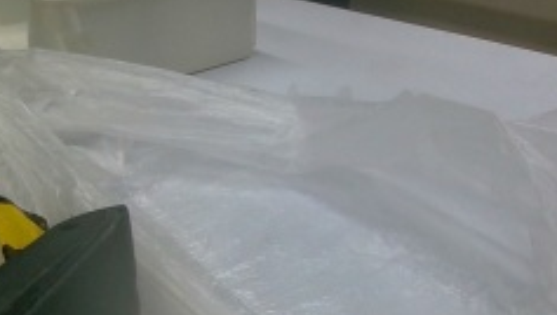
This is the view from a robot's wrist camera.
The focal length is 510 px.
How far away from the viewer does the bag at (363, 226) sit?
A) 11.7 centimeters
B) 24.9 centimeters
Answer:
B
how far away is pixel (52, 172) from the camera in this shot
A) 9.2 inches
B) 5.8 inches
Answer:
A
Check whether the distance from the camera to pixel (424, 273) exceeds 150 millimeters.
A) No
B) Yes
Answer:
B
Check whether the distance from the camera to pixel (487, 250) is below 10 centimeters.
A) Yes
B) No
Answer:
B
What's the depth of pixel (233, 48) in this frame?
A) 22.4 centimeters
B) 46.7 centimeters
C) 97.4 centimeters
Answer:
B
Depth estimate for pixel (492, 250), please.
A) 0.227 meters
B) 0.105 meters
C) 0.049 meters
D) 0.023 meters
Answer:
A
